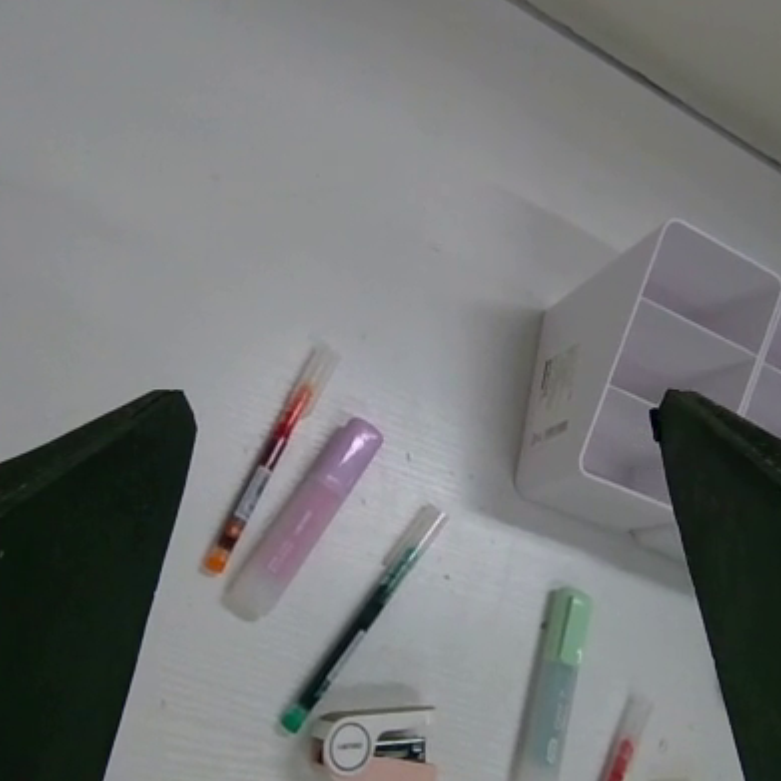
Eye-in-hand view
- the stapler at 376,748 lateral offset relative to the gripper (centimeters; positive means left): 3.3
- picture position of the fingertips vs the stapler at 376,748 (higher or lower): higher
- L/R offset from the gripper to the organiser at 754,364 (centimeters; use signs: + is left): -19.1
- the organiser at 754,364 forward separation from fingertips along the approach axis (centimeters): 19.9
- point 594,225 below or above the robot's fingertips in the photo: above
